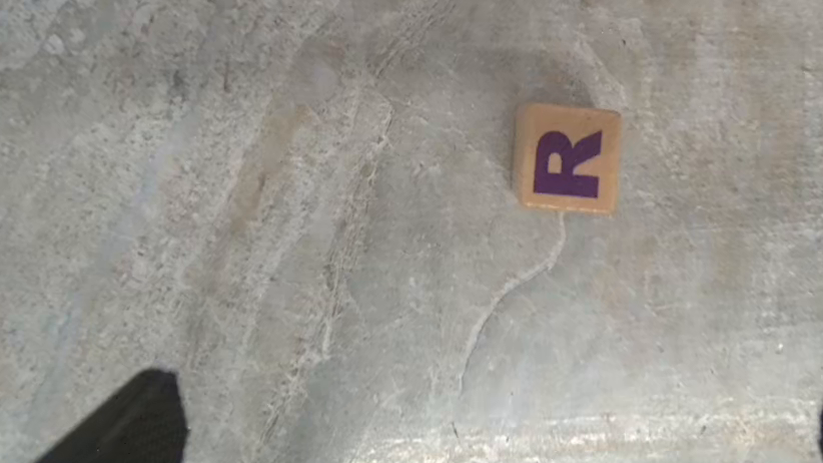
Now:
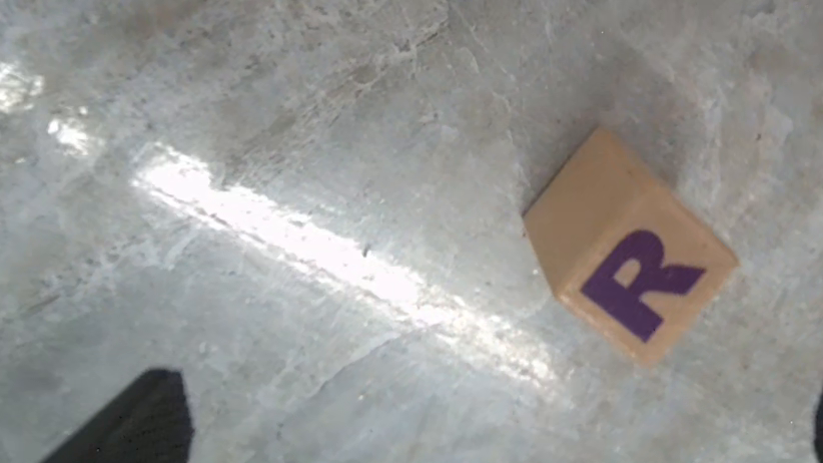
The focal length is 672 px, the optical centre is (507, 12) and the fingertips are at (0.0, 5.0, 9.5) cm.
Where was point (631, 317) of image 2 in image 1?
[577, 188]
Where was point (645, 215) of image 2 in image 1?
[542, 124]
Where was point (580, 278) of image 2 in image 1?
[530, 185]
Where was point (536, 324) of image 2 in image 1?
[568, 253]
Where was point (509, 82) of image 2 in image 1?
[449, 117]
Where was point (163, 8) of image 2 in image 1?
[244, 208]
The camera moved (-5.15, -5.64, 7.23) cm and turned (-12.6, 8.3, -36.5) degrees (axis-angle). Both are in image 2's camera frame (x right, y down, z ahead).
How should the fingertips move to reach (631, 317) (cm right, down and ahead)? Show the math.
Same point in image 1: (577, 188)
Lens distortion: small
Without the rotation = (577, 188) rotated by (12.6, -8.3, 36.5) degrees = (415, 23)
Parallax in y = 23 - 317 = -294 px
Pixels from centre = 23 - 12 = 11 px
Depth = (focal length * move down - pixels from centre * move ahead) / parallax = (672 * (-5.64) - 11 * 7.23) / (-294) = (-3790.08 - 79.53) / (-294) = -3869.61 / (-294) = 13.2 cm
Right of the camera ≈ 2.4 cm
Down from the camera ≈ 5.6 cm
From the fingertips = (right, down, depth) - fingertips = (2.4, 5.6, 13.2) - (0.0, 5.0, 9.5) = (2.4, 0.6, 3.7) cm
Between the fingers? no
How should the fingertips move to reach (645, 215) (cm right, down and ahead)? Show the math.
Same point in image 1: (542, 124)
Lens distortion: small
Without the rotation = (542, 124) rotated by (12.6, -8.3, 36.5) degrees = (423, -46)
Parallax in y = -46 - 215 = -261 px
Pixels from centre = -46 - 12 = -58 px
Depth = (focal length * move down - pixels from centre * move ahead) / parallax = (672 * (-5.64) - (-58) * 7.23) / (-261) = (-3790.08 - (-419.34)) / (-261) = -3370.74 / (-261) = 12.9 cm
Right of the camera ≈ 2.7 cm
Down from the camera ≈ 3.6 cm
From the fingertips = (right, down, depth) - fingertips = (2.7, 3.6, 12.9) - (0.0, 5.0, 9.5) = (2.7, -1.4, 3.4) cm
Between the fingers? no
